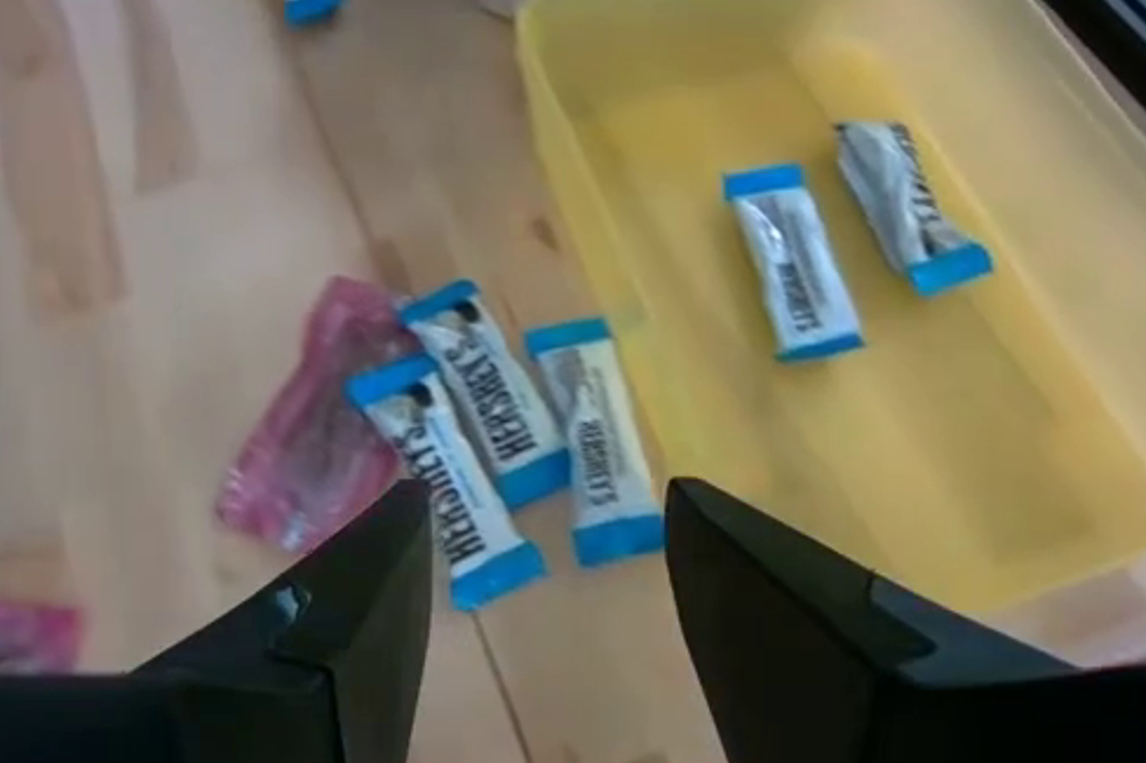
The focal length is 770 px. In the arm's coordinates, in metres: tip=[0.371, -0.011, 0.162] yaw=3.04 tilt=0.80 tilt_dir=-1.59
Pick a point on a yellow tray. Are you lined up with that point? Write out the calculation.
Yellow tray: at (1088, 419)
Where the gripper would land if it went straight down: (563, 651)
Error right in the picture ≈ 0.201 m
Error up in the picture ≈ 0.082 m
Picture right, in the arm's axes = (cos(yaw), sin(yaw)) = (cos(3.04), sin(3.04)) = (-0.995, 0.101)
Picture up, in the arm's axes = (-sin(yaw), cos(yaw)) = (-0.101, -0.995)
Move = error right × picture right + error up × picture up = 0.201 × (-0.995, 0.101) + 0.082 × (-0.101, -0.995) = (-0.208, -0.061) m
Target = tip + move = (0.371, -0.011) + (-0.208, -0.061) = (0.163, -0.072) m
Length of the move = √((-0.208)² + (-0.061)²) = 0.217 m
Lined up (within 0.02 m)? 0.217 ≥ 0.02, so no
